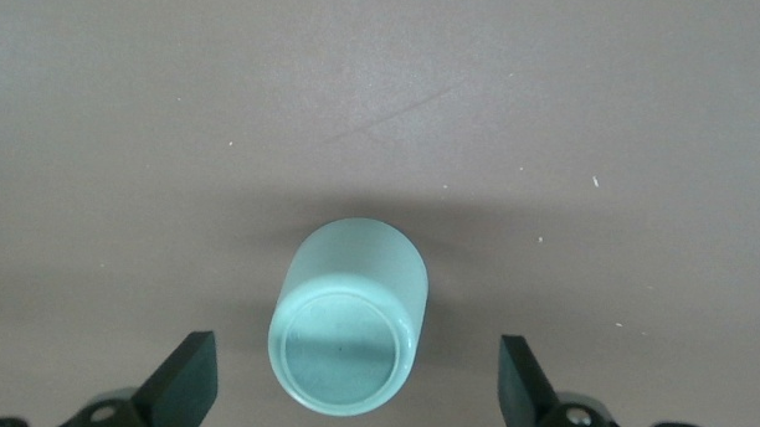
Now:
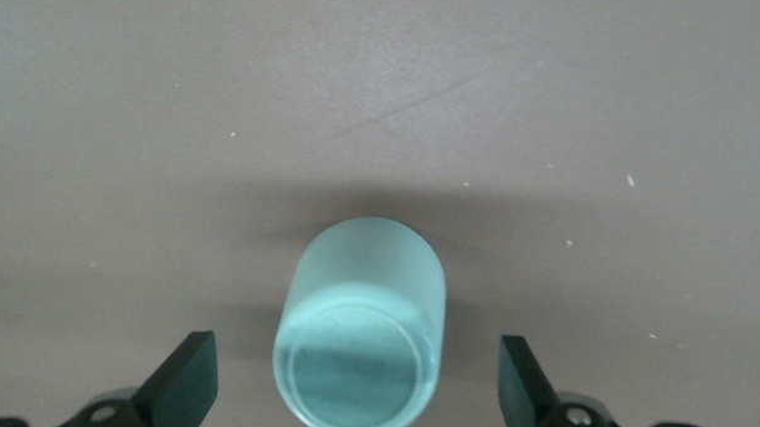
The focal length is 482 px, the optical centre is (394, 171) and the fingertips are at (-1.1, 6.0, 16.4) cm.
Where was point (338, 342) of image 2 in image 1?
[325, 326]
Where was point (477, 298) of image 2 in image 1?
[458, 293]
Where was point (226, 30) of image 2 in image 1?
[224, 48]
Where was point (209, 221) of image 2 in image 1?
[209, 224]
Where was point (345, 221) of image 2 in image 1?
[334, 222]
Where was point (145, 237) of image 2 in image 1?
[151, 240]
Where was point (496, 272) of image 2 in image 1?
[475, 269]
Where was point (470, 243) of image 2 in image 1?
[450, 242]
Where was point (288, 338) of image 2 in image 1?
[280, 324]
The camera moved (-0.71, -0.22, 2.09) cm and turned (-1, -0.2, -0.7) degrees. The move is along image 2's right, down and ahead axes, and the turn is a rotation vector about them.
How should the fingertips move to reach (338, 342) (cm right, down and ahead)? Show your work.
In image 1: (325, 326)
Lens distortion: small
Corrected for the turn = (325, 326) rotated by (1, 0.2, 0.7) degrees = (325, 316)
Parallax in y = 316 - 342 = -26 px
Pixels from centre = 316 - 171 = 145 px
Depth = (focal length × move down - pixels from centre × move ahead) / parallax = (482 × (-0.22) - 145 × 2.09) / (-26) = (-106.04 - 303.05) / (-26) = -409.09 / (-26) = 15.7 cm
Right of the camera = (x - centre x) × depth / focal length = (338 - 394) × 15.7 / 482 = -1.8 cm
Down from the camera = (y - centre y) × depth / focal length = (342 - 171) × 15.7 / 482 = 5.6 cm
Offset = (right, down, depth) - fingertips = (-1.8, 5.6, 15.7) - (-1.1, 6.0, 16.4) = (-0.7, -0.4, -0.7) cm
Between the fingers? yes
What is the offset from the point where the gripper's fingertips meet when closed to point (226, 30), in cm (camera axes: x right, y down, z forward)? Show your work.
In image 1: (224, 48)
Lens distortion: small
Corrected for the turn = (224, 48) rotated by (1, 0.2, 0.7) degrees = (227, 37)
Parallax in y = 37 - 30 = 7 px, too small to triangulate
Depth ≈ 23.4 cm
Right of the camera = (x - centre x) × depth / focal length = (226 - 394) × 23.4 / 482 = -8.2 cm
Down from the camera = (y - centre y) × depth / focal length = (30 - 171) × 23.4 / 482 = -6.8 cm
Offset = (right, down, depth) - fingertips = (-8.2, -6.8, 23.4) - (-1.1, 6.0, 16.4) = (-7.1, -12.8, 7.0) cm
Between the fingers? no
